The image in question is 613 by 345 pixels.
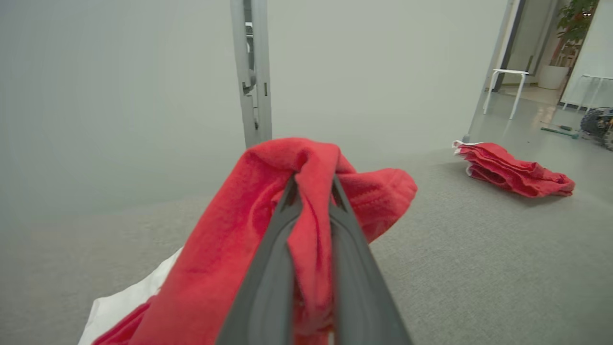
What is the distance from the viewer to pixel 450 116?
957 mm

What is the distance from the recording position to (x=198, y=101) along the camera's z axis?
592 mm

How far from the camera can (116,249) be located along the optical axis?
273 mm

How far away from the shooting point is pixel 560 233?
315mm

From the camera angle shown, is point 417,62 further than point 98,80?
Yes

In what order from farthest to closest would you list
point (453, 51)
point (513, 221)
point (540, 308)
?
point (453, 51)
point (513, 221)
point (540, 308)

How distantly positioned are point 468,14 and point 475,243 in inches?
33.59

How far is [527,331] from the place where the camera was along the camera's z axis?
20.1 centimetres

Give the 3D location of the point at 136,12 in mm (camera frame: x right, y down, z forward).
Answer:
(-357, -319, 474)

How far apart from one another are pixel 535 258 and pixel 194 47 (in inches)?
28.26

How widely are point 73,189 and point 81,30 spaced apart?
0.375m

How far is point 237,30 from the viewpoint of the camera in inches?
22.03

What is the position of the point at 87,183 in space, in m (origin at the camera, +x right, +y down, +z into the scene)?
(-0.550, 0.047, 0.568)

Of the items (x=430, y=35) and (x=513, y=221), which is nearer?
(x=513, y=221)

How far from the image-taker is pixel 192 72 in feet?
1.840

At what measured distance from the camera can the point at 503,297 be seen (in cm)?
22.9

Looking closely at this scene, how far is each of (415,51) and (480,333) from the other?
2.593 feet

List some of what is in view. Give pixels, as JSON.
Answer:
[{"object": "red garment", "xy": [229, 239]}]
